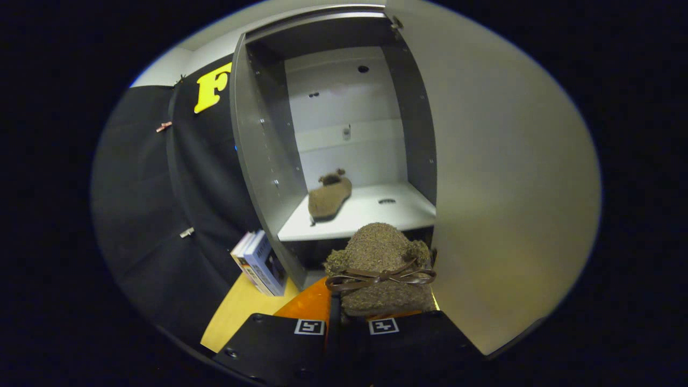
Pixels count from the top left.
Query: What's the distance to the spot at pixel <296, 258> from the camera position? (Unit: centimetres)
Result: 39.5cm from the camera.
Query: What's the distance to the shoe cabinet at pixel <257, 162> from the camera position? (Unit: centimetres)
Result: 31.3cm from the camera.
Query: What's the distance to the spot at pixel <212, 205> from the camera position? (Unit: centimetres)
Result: 69.7cm from the camera.
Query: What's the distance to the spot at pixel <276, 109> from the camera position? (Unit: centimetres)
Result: 38.1cm from the camera.
